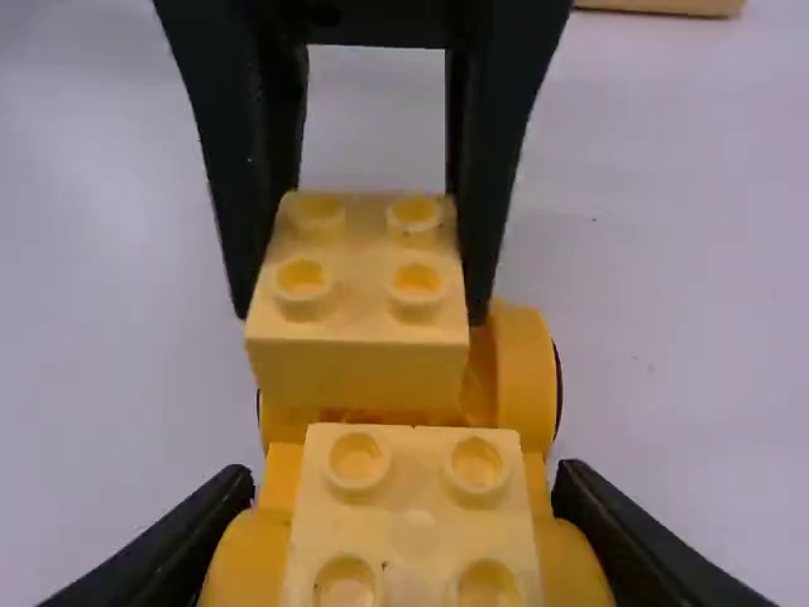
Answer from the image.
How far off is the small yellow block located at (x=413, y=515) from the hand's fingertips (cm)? Roughly 3.3cm.
